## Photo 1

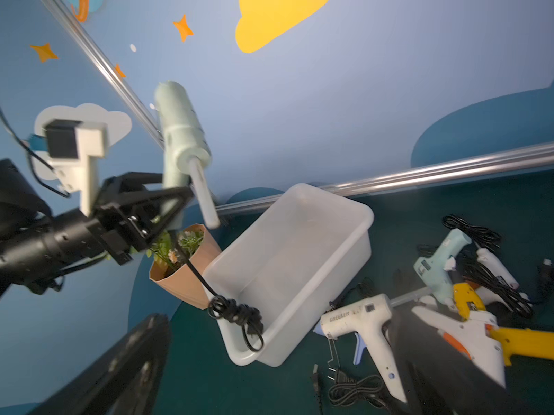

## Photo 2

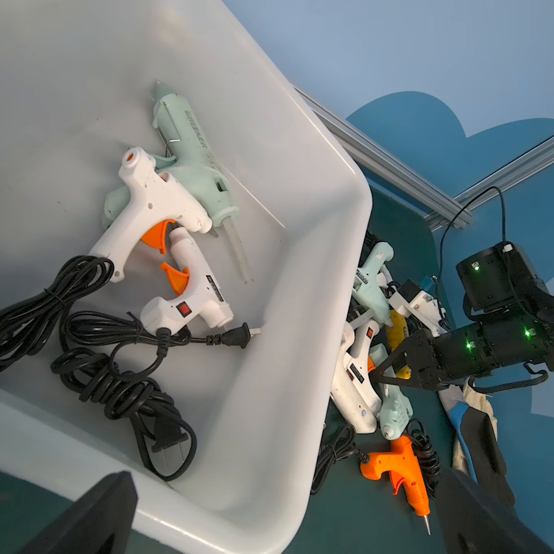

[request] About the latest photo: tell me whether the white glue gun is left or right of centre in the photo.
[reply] left
